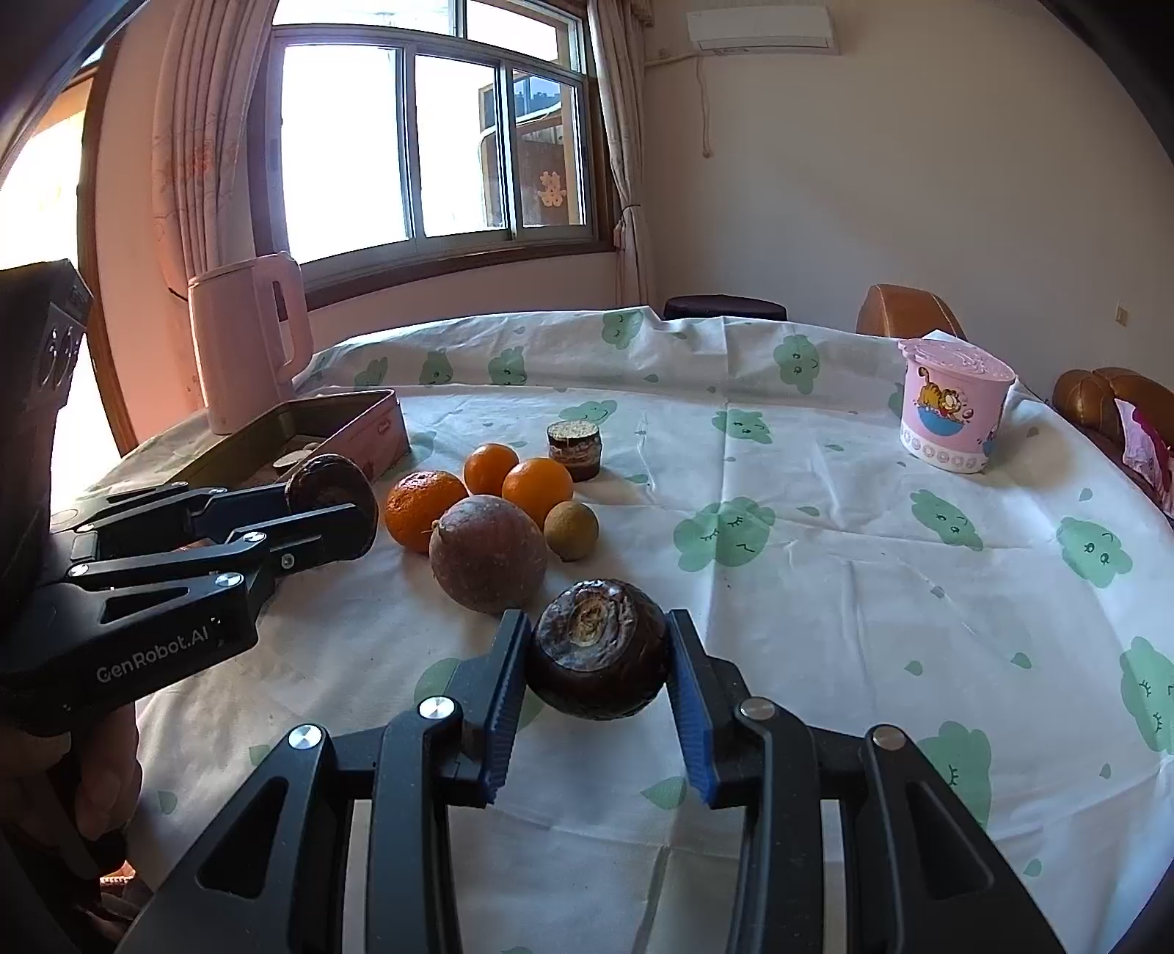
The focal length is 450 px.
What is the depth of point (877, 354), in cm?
35.3
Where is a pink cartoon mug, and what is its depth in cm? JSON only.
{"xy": [955, 385], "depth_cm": 23.1}
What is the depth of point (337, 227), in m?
1.08
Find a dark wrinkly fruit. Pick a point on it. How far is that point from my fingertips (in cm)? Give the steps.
Where the fingertips would meet: pixel (596, 629), depth ≈ 12.9 cm
Dark wrinkly fruit: pixel (486, 551), depth ≈ 16.2 cm
Ahead = object depth - fingertip depth = 16.2 - 12.9 = 3.3 cm
Right of the fingertips ≈ -4.0 cm
Down from the fingertips ≈ -2.0 cm
Distance = sqrt(ahead^2 + right^2 + down^2) = sqrt(3.3^2 + (-4.0)^2 + (-2.0)^2) = 5.6 cm
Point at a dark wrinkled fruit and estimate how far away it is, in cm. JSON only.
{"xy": [596, 660], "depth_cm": 9.9}
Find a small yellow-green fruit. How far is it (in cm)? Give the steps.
Pixel: (572, 528)
Edge pixels: (551, 509), (592, 550)
Apparent size = sqrt((592 - 551)^2 + (550 - 509)^2) = 58 px
Real size ≈ 2.7 cm
Depth = focal length * real size / apparent size = 450 * 2.7 / 58 = 20.9 cm
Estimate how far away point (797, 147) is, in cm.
157.5
